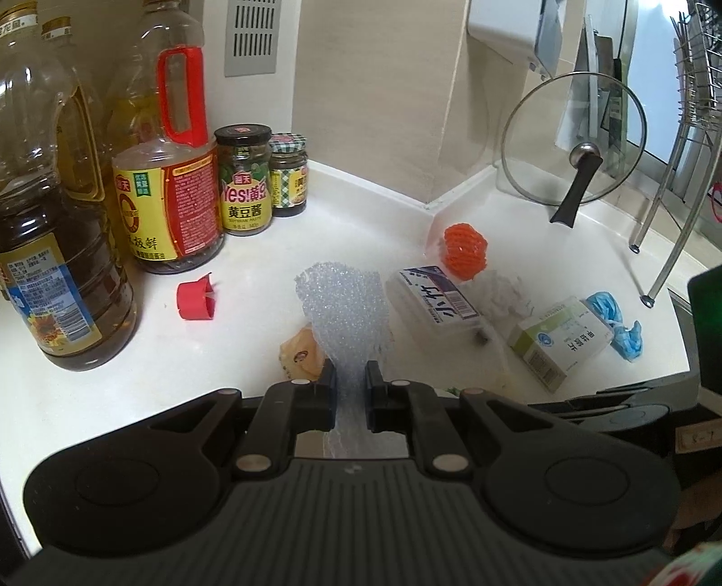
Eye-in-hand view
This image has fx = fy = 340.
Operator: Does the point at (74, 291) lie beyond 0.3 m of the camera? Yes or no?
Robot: no
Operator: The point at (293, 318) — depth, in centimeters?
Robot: 29.2 cm
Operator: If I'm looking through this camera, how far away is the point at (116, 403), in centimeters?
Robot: 19.7 cm
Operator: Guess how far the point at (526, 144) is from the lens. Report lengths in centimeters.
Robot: 64.4 cm
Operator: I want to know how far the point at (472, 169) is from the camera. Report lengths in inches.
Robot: 18.4 in
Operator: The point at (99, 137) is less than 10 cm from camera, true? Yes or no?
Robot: no
